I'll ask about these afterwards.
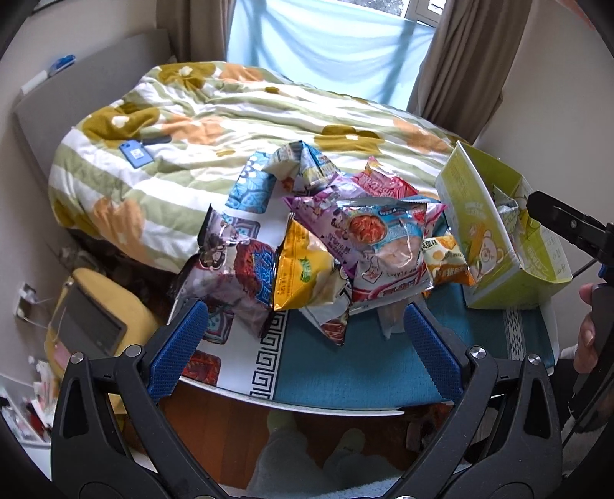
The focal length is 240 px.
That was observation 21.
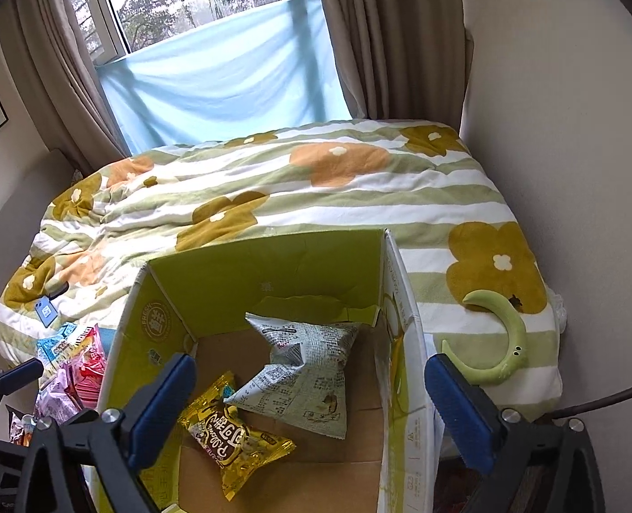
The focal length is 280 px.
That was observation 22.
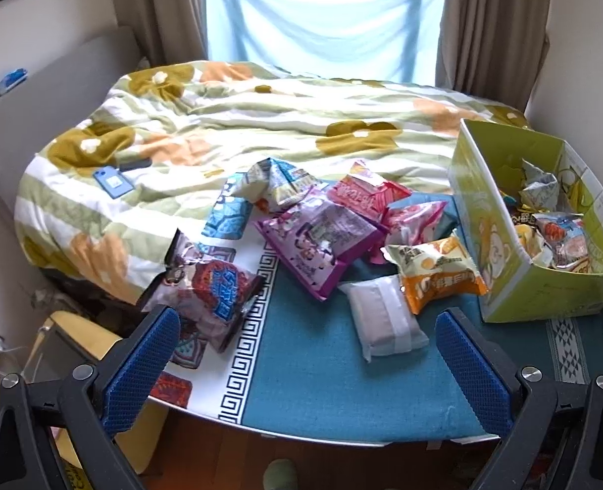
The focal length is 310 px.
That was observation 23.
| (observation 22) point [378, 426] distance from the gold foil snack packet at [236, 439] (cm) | 12.8 |
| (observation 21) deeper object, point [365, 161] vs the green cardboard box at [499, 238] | point [365, 161] |
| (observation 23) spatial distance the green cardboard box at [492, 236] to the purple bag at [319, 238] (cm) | 21.5 |
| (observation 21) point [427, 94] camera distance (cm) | 104.0 |
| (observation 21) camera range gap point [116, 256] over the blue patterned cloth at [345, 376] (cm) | 57.3 |
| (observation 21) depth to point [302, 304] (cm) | 21.4 |
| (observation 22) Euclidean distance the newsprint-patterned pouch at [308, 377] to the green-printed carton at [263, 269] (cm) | 10.5 |
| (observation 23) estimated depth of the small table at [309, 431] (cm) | 27.5 |
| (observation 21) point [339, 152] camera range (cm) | 77.3 |
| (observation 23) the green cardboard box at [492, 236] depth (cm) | 31.4 |
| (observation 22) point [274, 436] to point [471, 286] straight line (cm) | 44.1 |
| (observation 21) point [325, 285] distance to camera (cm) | 22.1 |
